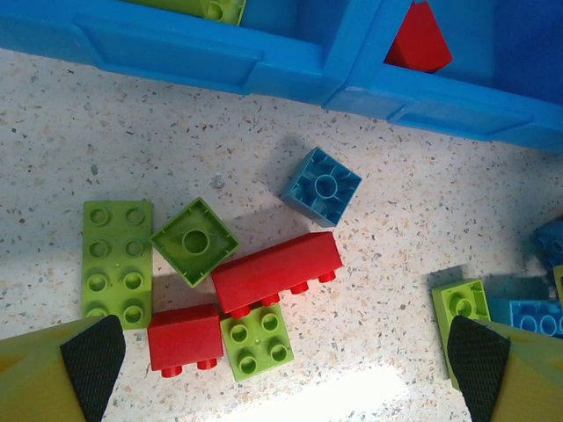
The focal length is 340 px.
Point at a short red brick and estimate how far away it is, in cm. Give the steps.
Pixel: (185, 338)
Edges: (149, 347), (220, 334)
Span in pixels = √((220 - 149)² + (347 - 334)²) = 72 px
Physical span ≈ 3.1 cm
Depth = focal length · physical span / span in pixels = 340 · 3.1 / 72 = 14.6 cm
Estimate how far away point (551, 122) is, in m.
0.189
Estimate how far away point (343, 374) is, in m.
0.201
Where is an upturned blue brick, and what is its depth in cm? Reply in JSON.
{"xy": [321, 185], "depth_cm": 19.4}
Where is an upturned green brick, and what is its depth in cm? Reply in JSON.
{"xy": [193, 240], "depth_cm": 16.9}
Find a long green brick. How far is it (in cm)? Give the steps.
Pixel: (117, 262)
Edges: (82, 264), (152, 265)
Span in pixels = √((152 - 82)² + (265 - 264)²) = 70 px
Physical span ≈ 3.2 cm
Depth = focal length · physical span / span in pixels = 340 · 3.2 / 70 = 15.5 cm
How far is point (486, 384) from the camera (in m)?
0.078
